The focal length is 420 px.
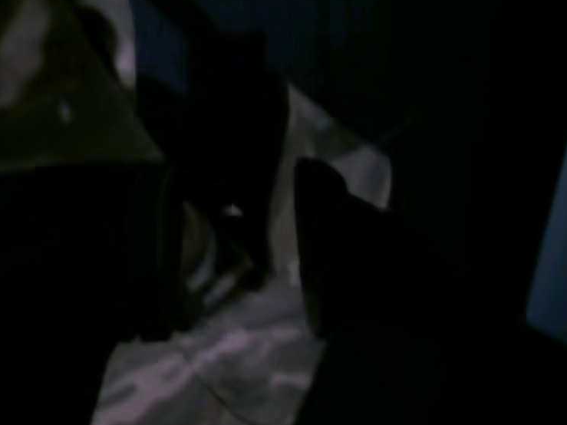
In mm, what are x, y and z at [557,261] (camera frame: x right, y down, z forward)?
(308, 55, 519)

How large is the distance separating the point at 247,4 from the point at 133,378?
0.478ft

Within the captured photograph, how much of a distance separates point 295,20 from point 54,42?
0.08 meters

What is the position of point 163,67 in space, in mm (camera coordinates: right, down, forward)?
(-38, -46, 128)

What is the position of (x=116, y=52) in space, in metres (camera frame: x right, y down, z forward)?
(-0.048, -0.046, 0.114)

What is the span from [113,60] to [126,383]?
12.2 centimetres

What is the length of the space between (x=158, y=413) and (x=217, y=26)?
0.529ft

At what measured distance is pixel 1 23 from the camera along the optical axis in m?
0.09

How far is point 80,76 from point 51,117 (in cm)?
1.4

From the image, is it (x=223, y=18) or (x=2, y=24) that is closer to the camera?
(x=2, y=24)

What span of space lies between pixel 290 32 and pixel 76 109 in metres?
0.08

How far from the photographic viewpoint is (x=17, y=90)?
0.10 m

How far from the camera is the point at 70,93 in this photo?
0.11 metres

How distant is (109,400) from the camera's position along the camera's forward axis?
158mm

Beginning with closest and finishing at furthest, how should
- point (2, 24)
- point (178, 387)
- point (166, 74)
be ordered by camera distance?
1. point (2, 24)
2. point (166, 74)
3. point (178, 387)

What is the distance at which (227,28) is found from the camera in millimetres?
135

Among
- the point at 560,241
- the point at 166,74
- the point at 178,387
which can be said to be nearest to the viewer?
the point at 166,74

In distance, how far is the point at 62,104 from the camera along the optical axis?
0.356 ft

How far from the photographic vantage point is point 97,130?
0.378 ft

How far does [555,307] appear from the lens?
547 mm

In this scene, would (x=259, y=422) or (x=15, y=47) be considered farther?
(x=259, y=422)

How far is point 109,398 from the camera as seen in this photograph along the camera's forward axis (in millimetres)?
158

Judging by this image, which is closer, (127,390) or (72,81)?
(72,81)
